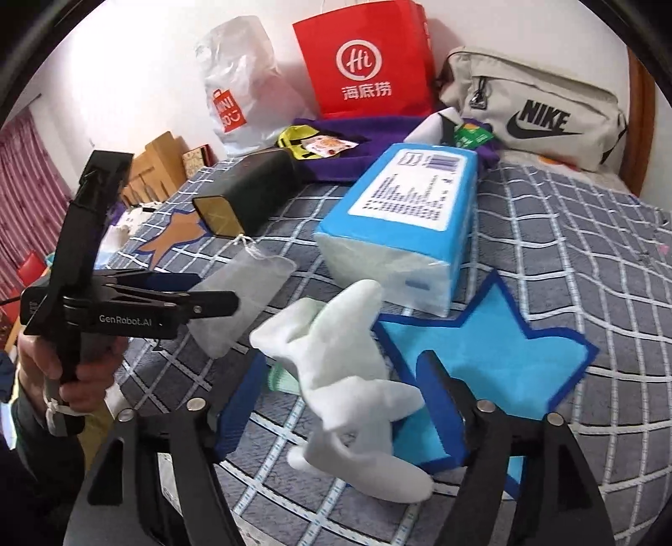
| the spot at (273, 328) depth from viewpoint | 5.1 in. |
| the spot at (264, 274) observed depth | 9.0 in. |
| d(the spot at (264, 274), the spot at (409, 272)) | 5.4 in. |
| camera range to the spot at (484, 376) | 5.0 in. |
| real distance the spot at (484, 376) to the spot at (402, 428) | 2.2 in. |
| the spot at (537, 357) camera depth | 4.7 in. |
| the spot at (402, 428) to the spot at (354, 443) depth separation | 1.0 in. |
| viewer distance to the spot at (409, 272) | 5.8 in. |
